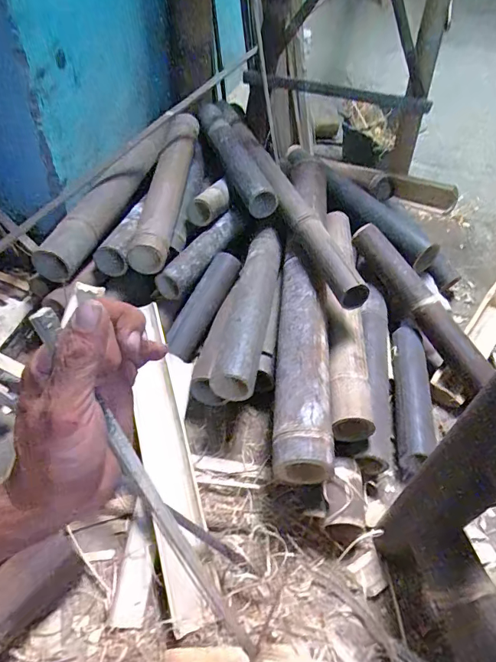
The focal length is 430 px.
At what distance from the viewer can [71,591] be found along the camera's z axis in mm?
552

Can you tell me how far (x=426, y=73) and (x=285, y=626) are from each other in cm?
110.6

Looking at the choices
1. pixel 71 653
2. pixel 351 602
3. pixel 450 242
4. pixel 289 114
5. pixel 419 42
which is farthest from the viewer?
pixel 289 114

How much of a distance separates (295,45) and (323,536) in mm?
1082

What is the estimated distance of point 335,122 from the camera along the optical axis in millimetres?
1363

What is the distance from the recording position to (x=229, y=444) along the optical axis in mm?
714

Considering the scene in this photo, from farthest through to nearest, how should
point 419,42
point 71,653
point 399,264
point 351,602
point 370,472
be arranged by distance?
1. point 419,42
2. point 399,264
3. point 370,472
4. point 351,602
5. point 71,653

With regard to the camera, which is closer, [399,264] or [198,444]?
[198,444]

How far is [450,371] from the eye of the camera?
2.550 feet

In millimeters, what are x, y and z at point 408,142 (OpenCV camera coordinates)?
(411, -482, 1106)

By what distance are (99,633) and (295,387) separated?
39.4 centimetres

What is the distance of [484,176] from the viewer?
1361 mm

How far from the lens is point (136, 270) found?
815 millimetres

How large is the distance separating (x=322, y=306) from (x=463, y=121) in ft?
4.29

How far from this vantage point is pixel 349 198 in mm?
1004

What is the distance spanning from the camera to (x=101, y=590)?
0.56 metres

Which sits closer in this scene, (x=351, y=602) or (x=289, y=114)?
(x=351, y=602)

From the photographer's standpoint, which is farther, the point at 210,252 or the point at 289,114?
the point at 289,114

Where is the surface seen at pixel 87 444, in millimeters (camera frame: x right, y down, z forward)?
(-90, 63, 242)

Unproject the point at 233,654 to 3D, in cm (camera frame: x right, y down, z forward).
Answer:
(-1.6, 37.1, 49.5)

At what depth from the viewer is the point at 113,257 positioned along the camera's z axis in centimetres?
80.4

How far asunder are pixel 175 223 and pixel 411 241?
0.61 meters

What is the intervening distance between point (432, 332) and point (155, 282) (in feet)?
1.74
